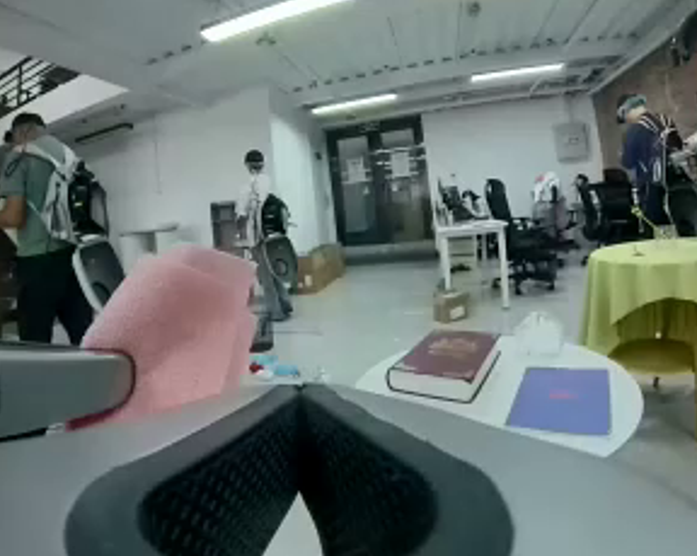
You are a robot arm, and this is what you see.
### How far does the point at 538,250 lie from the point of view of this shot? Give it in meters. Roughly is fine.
About 3.55 m.

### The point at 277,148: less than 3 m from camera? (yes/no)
No.

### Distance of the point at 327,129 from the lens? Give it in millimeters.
About 5488 mm.

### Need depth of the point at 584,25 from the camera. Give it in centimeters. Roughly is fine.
About 324 cm.

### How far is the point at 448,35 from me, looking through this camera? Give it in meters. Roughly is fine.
About 3.57 m.

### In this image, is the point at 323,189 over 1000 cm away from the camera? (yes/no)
No.

